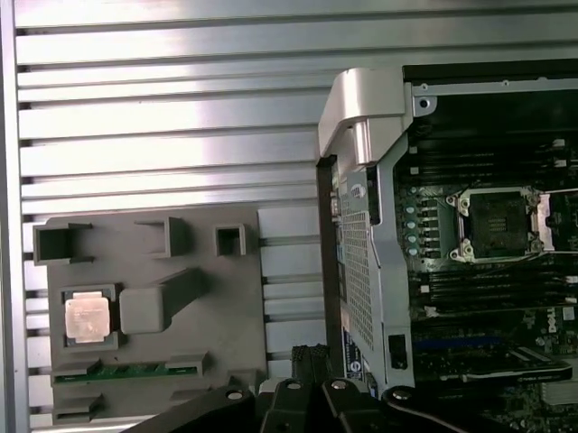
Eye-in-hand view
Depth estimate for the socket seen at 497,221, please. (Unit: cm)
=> 36.0
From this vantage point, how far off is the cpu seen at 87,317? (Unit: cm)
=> 34.8
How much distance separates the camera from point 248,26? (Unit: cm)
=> 38.1
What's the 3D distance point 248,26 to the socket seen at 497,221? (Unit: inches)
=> 13.0
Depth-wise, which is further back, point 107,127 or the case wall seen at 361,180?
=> point 107,127
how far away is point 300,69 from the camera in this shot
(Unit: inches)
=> 15.0
